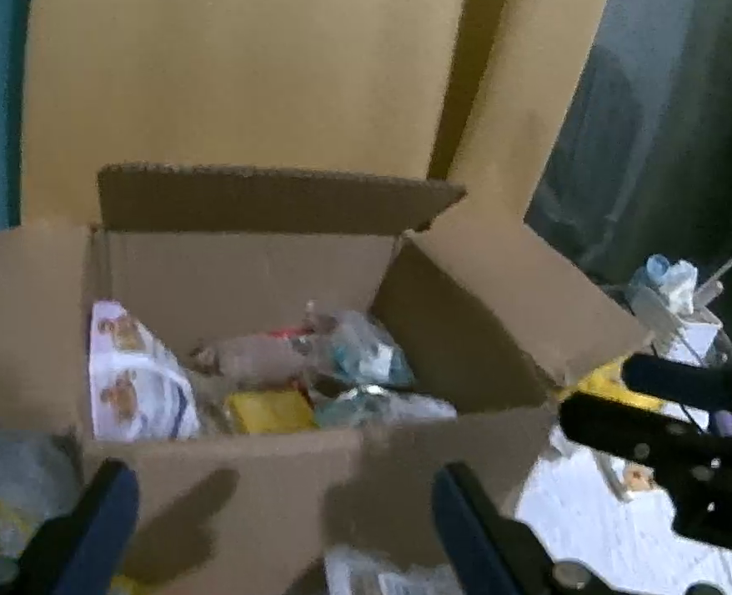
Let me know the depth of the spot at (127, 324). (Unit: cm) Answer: about 27.7 centimeters
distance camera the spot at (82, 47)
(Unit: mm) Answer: about 264 millimeters
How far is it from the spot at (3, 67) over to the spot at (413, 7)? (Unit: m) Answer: about 0.311 meters
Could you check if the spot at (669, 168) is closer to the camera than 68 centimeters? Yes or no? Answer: no
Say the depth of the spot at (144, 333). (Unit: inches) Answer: about 11.2 inches
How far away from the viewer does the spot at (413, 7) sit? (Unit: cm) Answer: about 35.2 centimeters
